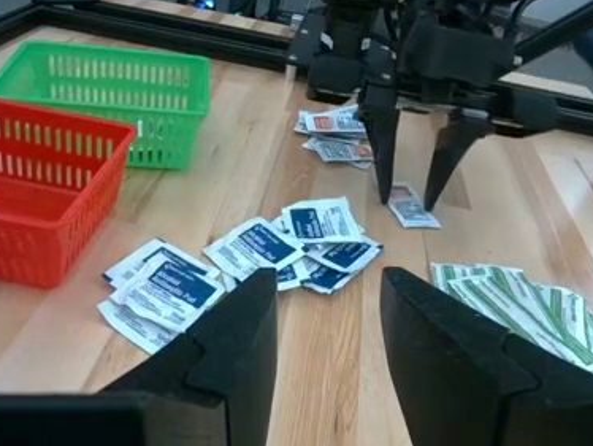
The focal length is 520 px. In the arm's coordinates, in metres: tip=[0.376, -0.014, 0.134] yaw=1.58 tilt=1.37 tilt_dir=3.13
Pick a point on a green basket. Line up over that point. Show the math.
Green basket: pixel (140, 88)
Going straight down, the gripper lands: below the image
Offset right in the image ≈ -0.132 m
Offset up in the image ≈ 0.360 m
Image right, in the arm's axes = (cos(yaw), sin(yaw)) = (cos(1.58), sin(1.58)) = (-0.009, 1.000)
Image up, in the arm's axes = (-sin(yaw), cos(yaw)) = (-1.000, -0.009)
Move = offset right × image right + offset up × image up = -0.132 × (-0.009, 1.000) + 0.360 × (-1.000, -0.009) = (-0.359, -0.135) m
Goal = tip + move = (0.376, -0.014) + (-0.359, -0.135) = (0.017, -0.149) m
Length of the move = √((-0.359)² + (-0.135)²) = 0.384 m
Lined up before moving (within 0.02 m)? 0.384 ≥ 0.02, so no
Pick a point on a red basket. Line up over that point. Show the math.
Red basket: pixel (13, 165)
Going straight down, the gripper lands: below the image
Offset right in the image ≈ -0.189 m
Offset up in the image ≈ 0.232 m
Image right, in the arm's axes = (cos(yaw), sin(yaw)) = (cos(1.58), sin(1.58)) = (-0.009, 1.000)
Image up, in the arm's axes = (-sin(yaw), cos(yaw)) = (-1.000, -0.009)
Move = offset right × image right + offset up × image up = -0.189 × (-0.009, 1.000) + 0.232 × (-1.000, -0.009) = (-0.230, -0.191) m
Goal = tip + move = (0.376, -0.014) + (-0.230, -0.191) = (0.146, -0.205) m
Length of the move = √((-0.230)² + (-0.191)²) = 0.299 m
Lined up before moving (within 0.02 m)? 0.299 ≥ 0.02, so no
